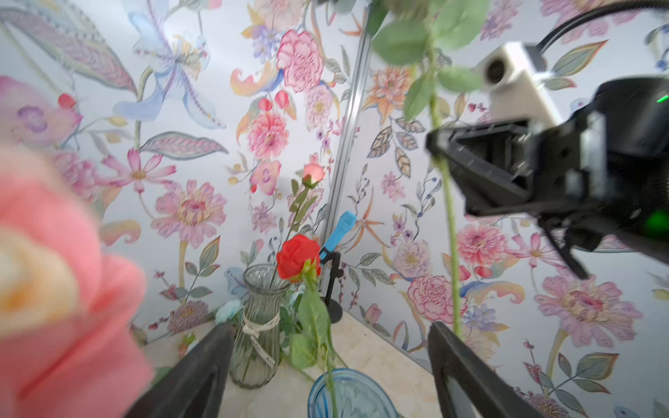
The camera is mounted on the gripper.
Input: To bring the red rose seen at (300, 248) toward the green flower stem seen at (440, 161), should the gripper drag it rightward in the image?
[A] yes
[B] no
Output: A
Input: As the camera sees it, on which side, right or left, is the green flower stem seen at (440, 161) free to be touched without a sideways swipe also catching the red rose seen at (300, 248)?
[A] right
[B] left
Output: A
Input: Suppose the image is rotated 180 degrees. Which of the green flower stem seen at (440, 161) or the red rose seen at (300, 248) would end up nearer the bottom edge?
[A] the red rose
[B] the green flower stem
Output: B
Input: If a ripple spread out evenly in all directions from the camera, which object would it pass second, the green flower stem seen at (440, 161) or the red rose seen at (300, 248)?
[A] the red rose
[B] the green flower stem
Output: A
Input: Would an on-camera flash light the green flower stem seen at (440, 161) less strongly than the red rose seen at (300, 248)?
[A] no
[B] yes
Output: A
